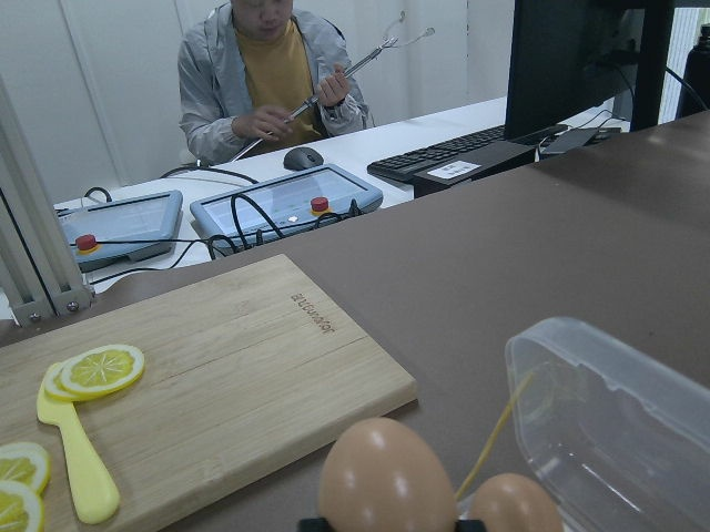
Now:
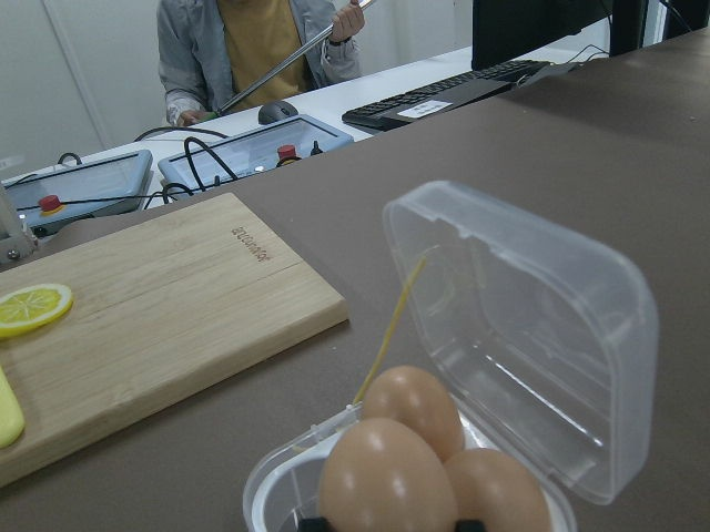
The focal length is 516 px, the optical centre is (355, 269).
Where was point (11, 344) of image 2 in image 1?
[89, 407]
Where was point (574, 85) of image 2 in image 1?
[601, 159]
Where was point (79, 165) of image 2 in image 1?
[110, 202]
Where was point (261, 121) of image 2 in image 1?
[287, 166]
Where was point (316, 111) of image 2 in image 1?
[341, 160]
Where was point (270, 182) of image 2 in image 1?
[316, 242]
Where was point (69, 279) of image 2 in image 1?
[136, 339]
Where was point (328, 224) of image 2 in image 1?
[382, 293]
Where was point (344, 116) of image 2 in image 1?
[369, 167]
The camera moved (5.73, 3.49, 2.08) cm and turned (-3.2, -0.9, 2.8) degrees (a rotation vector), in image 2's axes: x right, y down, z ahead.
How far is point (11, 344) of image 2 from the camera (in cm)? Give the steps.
Match in image 1: (89, 407)
Lens distortion: small
Corrected for the turn = (89, 407) rotated by (3.2, 0.9, -2.8) degrees = (109, 388)
Disparity in x = 109 - 11 = 98 px
Pixels from centre = 109 - 355 = -246 px
Depth = (focal length · move right - pixels from centre · move ahead) / disparity = (516 · 5.73 - (-246) · 2.08) / 98 = (2956.68 - (-511.68)) / 98 = 3468.36 / 98 = 35.4 cm
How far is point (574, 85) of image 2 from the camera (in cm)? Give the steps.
Match in image 1: (601, 159)
Lens distortion: small
Corrected for the turn = (601, 159) rotated by (3.2, 0.9, -2.8) degrees = (608, 115)
Disparity in x = 608 - 574 = 34 px
Pixels from centre = 608 - 355 = 253 px
Depth = (focal length · move right - pixels from centre · move ahead) / disparity = (516 · 5.73 - 253 · 2.08) / 34 = (2956.68 - 526.24) / 34 = 2430.44 / 34 = 71.5 cm
